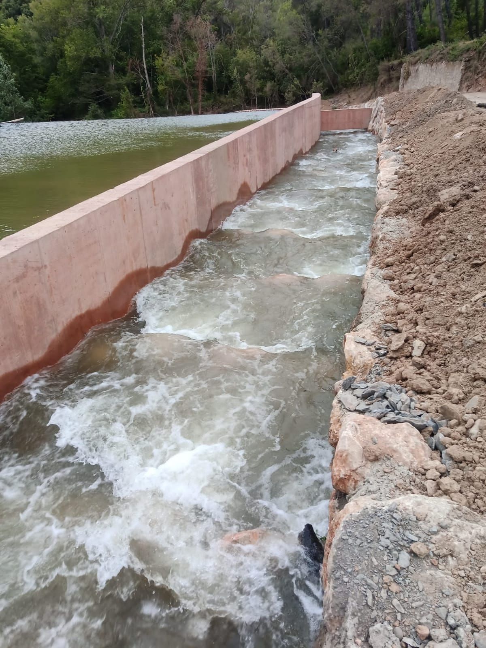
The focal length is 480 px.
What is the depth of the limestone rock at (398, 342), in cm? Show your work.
Endpoints: (401, 332), (394, 351)
True size ≈ 16.2 cm
Apparent size = sqrt((401 - 394)^2 + (351 - 332)^2) = 20 px
Depth = focal length * true size / apparent size = 480 * 16.2 / 20 = 388.8 cm
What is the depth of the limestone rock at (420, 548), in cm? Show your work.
Endpoints: (410, 549), (428, 549)
True size ≈ 8.7 cm
Apparent size = 428 - 410 = 18 px
Depth = focal length * true size / apparent size = 480 * 8.7 / 18 = 232.0 cm
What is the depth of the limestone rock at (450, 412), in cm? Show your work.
Endpoints: (439, 412), (462, 412)
True size ≈ 14.7 cm
Apparent size = 462 - 439 = 23 px
Depth = focal length * true size / apparent size = 480 * 14.7 / 23 = 306.8 cm
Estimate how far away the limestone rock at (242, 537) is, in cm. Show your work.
Endpoints: (224, 541), (266, 534)
True size ≈ 28.6 cm
Apparent size = sqrt((266 - 224)^2 + (541 - 534)^2) = 43 px
Depth = focal length * true size / apparent size = 480 * 28.6 / 43 = 319.3 cm
